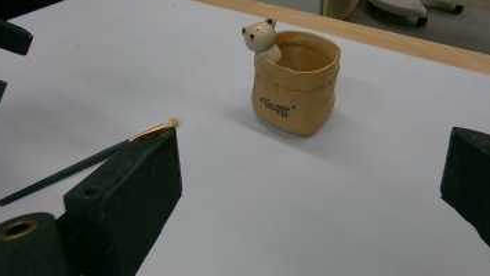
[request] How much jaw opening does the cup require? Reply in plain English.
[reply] Around 74 mm across.
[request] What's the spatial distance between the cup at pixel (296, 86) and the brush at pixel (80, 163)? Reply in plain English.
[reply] It comes to 208 mm.
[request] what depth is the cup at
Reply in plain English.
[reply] 254 mm, roughly.
